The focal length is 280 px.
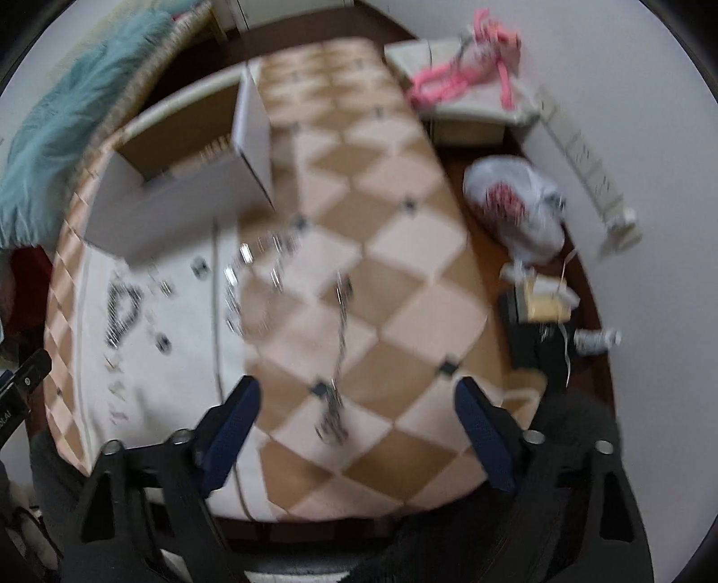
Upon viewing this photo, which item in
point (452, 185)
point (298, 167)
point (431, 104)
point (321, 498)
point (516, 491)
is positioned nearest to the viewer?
point (516, 491)

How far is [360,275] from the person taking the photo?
19.0cm

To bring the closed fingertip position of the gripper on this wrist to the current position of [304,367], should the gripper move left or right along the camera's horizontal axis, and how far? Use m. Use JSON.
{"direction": "left", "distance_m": 0.036}

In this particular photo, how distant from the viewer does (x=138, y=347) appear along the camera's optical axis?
19.2 cm

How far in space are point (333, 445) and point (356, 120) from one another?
0.915ft

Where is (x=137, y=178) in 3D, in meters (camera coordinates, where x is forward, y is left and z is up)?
(0.224, 0.260, 0.149)

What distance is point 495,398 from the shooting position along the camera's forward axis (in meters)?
0.164

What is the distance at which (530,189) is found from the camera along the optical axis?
0.487 m

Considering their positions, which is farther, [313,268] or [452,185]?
[452,185]

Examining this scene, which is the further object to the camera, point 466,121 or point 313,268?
point 466,121

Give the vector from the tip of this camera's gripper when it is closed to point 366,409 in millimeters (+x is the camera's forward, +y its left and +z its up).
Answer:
(40, -5, -31)

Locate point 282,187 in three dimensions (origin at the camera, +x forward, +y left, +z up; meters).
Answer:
(0.213, 0.063, 0.099)

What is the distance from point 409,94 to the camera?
43.9 cm

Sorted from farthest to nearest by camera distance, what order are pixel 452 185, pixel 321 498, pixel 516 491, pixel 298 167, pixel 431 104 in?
pixel 452 185
pixel 431 104
pixel 298 167
pixel 321 498
pixel 516 491

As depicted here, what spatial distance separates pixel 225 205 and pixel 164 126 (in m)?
0.140

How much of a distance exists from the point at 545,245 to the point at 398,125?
514mm

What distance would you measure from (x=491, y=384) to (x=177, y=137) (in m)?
0.369

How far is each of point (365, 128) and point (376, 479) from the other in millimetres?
289

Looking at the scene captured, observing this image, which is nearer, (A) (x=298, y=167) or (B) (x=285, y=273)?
(B) (x=285, y=273)

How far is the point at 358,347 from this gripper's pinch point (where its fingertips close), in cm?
5.0

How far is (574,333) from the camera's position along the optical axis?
548mm

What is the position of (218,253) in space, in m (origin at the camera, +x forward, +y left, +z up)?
(0.204, 0.114, 0.042)

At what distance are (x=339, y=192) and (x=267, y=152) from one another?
0.269 feet

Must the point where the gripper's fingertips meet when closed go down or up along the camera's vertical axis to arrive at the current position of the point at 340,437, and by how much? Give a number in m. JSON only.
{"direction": "down", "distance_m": 0.050}

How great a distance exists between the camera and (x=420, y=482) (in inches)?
6.10

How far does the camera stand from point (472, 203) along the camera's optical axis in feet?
1.991

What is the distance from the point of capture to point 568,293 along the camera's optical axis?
488mm
